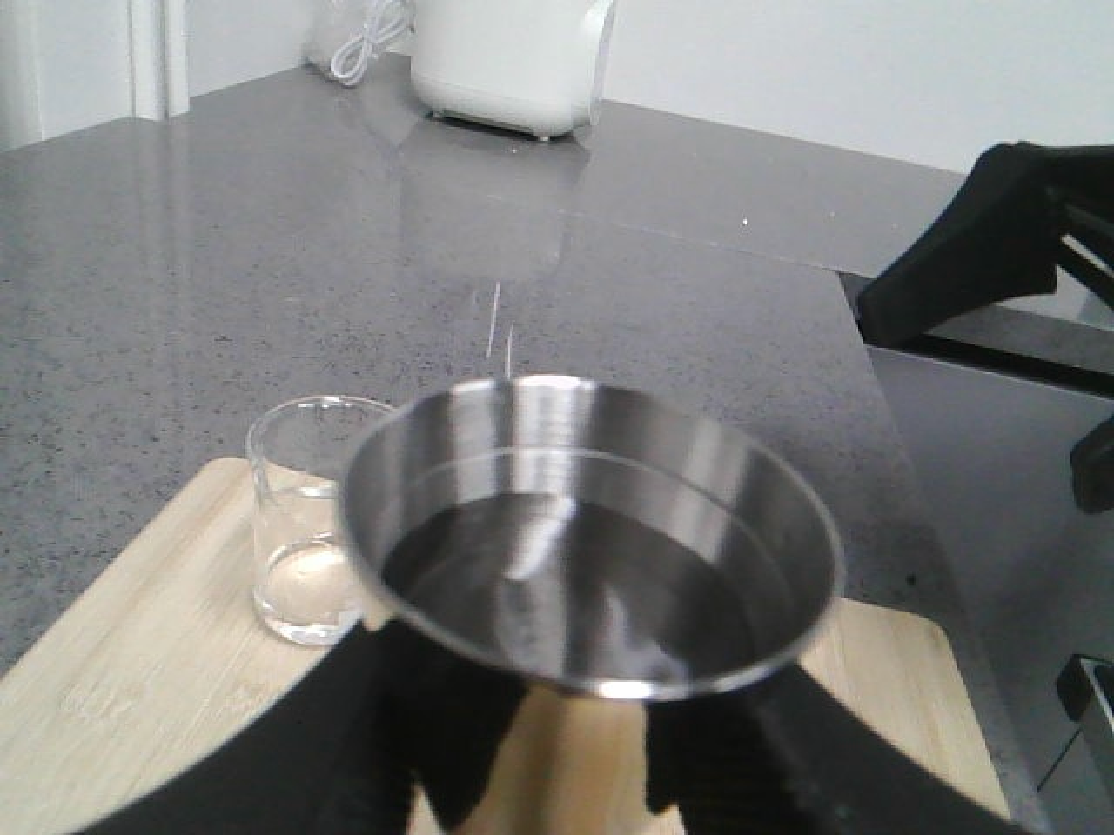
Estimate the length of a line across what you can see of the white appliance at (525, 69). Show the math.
Physical size ≈ 20.6 cm
Endpoints: (411, 69), (604, 69)
Size in pixels = 604 − 411 = 193 px
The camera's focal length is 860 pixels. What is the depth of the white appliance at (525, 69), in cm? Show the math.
Depth = focal length × physical size ÷ size in pixels = 860 × 20.6 ÷ 193 = 91.8 cm
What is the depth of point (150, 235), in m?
0.535
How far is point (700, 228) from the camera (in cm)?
75.9
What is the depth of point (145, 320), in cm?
44.2
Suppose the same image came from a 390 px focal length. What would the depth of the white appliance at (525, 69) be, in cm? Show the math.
Depth = focal length × physical size ÷ size in pixels = 390 × 20.6 ÷ 193 = 41.6 cm
